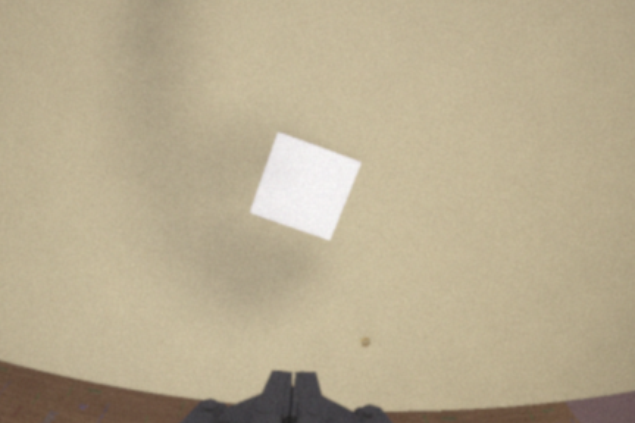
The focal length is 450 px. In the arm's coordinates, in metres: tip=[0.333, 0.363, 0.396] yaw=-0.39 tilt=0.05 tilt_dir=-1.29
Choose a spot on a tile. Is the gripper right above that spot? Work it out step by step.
Tile: at (305, 185)
Spot straight below the gripper: (302, 178)
Offset right in the picture ≈ 0.002 m
Offset up in the picture ≈ -0.007 m
Picture right, in the arm's axes = (cos(yaw), sin(yaw)) = (cos(-0.39), sin(-0.39)) = (0.925, -0.380)
Picture up, in the arm's axes = (-sin(yaw), cos(yaw)) = (0.380, 0.925)
Move = offset right · picture right + offset up · picture up = 0.002 · (0.925, -0.380) + (-0.007) · (0.380, 0.925) = (-0.001, -0.007) m
Target = tip + move = (0.333, 0.363) + (-0.001, -0.007) = (0.332, 0.356) m
Length of the move = √((-0.001)² + (-0.007)²) = 0.007 m
Lined up (within 0.02 m)? 0.007 < 0.02, so yes
